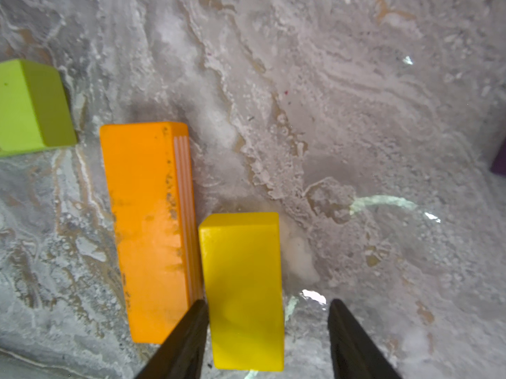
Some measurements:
**Question:** What is the full left/right, up/down, forward/back move of the jaws toward the long orange block near <147, 228>? Answer in centimetres. Answer in a sentence.
**Answer:** Go 4.6 centimeters to the left, 3.2 centimeters up and 1.0 centimeters forward.

**Question:** What is the full left/right, up/down, forward/back move of the jaws toward the short yellow block near <241, 283>? Answer in centimetres. Answer in a sentence.
**Answer:** Go 1.0 centimeters to the left, 1.4 centimeters up and 0.2 centimeters forward.

